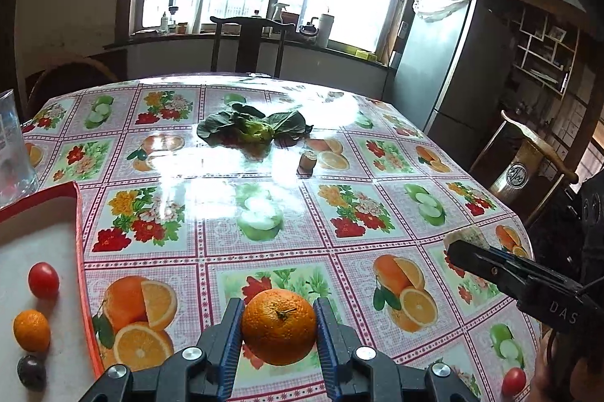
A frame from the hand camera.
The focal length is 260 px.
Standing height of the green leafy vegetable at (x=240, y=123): 0.04 meters
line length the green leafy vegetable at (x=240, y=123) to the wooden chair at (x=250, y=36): 1.18 meters
